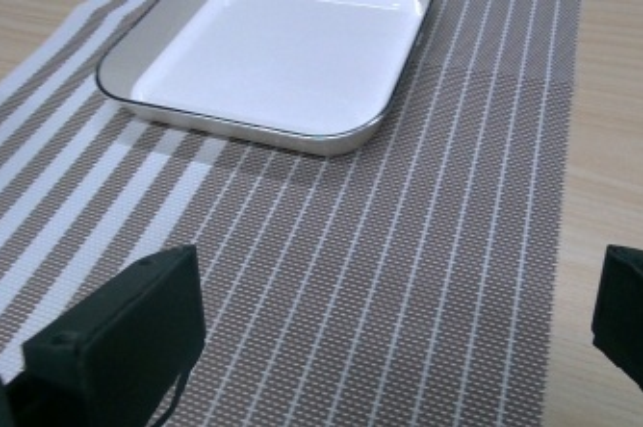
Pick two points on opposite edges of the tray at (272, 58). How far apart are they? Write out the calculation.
Physical size ≈ 14.8 cm
Edges: (97, 77), (397, 77)
Size in the image = 397 - 97 = 300 px
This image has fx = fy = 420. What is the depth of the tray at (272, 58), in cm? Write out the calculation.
Distance from the camera = focal length × physical size / size in the image = 420 × 14.8 / 300 = 20.7 cm
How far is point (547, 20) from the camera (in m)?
0.234
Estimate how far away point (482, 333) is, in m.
0.144
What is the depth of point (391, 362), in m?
0.141
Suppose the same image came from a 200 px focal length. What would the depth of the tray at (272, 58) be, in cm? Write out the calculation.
Distance from the camera = focal length × physical size / size in the image = 200 × 14.8 / 300 = 9.9 cm
